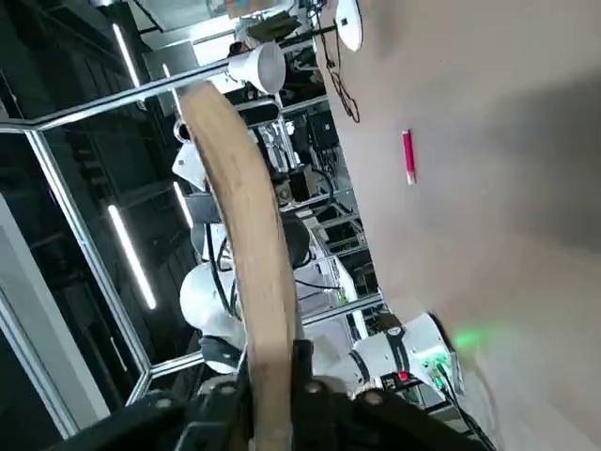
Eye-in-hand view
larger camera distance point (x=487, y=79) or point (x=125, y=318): Point (x=125, y=318).
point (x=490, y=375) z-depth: 765 mm.
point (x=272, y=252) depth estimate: 117 mm.
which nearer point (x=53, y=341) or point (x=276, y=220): Point (x=276, y=220).
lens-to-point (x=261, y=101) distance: 403 mm.
